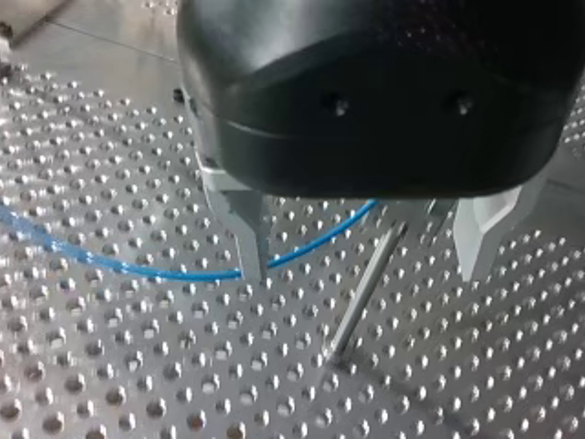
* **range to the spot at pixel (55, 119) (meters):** 0.394
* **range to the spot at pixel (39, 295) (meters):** 0.304
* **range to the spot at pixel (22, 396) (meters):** 0.264
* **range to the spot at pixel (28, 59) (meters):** 0.431
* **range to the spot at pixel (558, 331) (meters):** 0.352
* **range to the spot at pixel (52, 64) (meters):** 0.433
